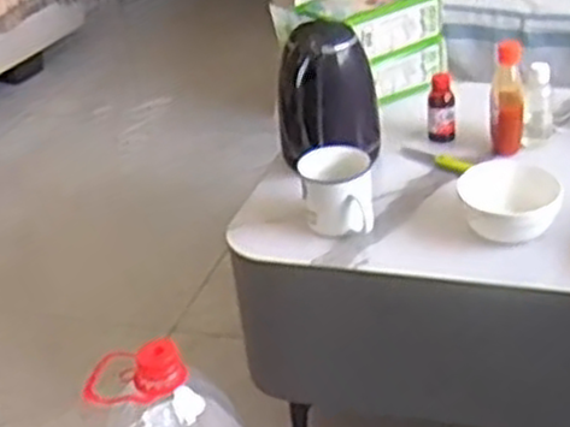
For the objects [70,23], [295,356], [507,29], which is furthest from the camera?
[70,23]

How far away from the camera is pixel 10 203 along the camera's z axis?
2.25m

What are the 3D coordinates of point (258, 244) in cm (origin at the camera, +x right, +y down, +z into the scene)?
(-3.2, 4.0, 117.9)

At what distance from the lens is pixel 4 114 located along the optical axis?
2.57 m

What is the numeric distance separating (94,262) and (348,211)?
3.611ft

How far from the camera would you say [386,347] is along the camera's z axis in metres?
1.21

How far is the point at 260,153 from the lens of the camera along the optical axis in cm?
216.9

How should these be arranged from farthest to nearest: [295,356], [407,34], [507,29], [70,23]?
1. [70,23]
2. [507,29]
3. [407,34]
4. [295,356]

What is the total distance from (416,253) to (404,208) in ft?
0.28

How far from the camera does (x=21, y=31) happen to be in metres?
2.58

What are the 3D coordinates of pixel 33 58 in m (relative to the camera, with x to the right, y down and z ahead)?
(-0.712, -0.451, 2.689)

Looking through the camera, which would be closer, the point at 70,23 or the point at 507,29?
the point at 507,29

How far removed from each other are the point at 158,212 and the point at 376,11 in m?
0.93

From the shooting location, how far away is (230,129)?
2289mm

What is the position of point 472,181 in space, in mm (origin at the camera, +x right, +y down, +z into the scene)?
(246, -42, 1146)

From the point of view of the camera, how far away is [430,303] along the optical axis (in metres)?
1.13

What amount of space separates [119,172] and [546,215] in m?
1.42

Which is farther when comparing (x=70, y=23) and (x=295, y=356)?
(x=70, y=23)

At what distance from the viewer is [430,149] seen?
1354 mm

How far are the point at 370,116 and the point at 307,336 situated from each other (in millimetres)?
331

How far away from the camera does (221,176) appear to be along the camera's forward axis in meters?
2.18

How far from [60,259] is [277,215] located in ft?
3.47
